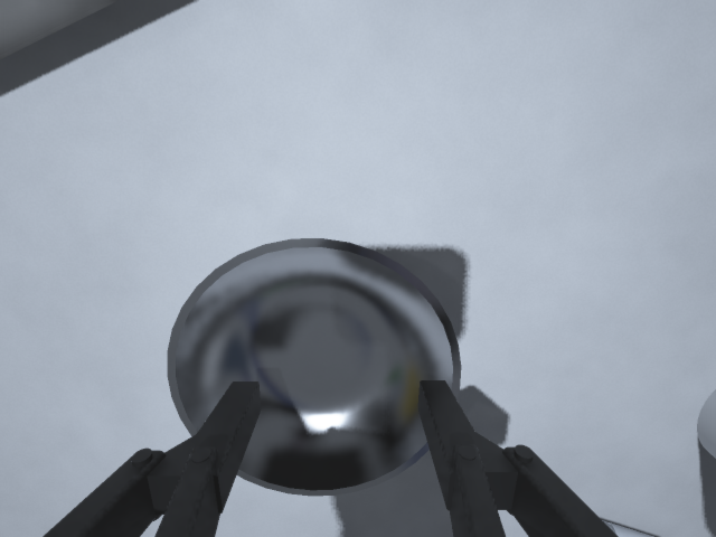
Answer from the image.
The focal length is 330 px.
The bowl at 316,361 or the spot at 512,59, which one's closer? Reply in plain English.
Looking at the spot at 512,59 and the bowl at 316,361, what sits nearer the lens is the spot at 512,59.

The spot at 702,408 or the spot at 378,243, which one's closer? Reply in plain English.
Looking at the spot at 378,243 and the spot at 702,408, what sits nearer the lens is the spot at 378,243.

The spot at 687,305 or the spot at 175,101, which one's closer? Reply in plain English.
Looking at the spot at 175,101 and the spot at 687,305, what sits nearer the lens is the spot at 175,101.

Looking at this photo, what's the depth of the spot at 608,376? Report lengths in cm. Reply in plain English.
The distance from the camera to the spot at 608,376 is 15.3 cm.

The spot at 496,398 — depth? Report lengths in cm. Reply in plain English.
From the lens, the spot at 496,398 is about 15.5 cm away.

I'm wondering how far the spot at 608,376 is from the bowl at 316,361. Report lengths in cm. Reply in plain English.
Straight-line distance, the bowl at 316,361 to the spot at 608,376: 13.5 cm.

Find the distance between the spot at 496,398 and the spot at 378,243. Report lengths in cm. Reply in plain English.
The Euclidean distance from the spot at 496,398 to the spot at 378,243 measures 9.4 cm.

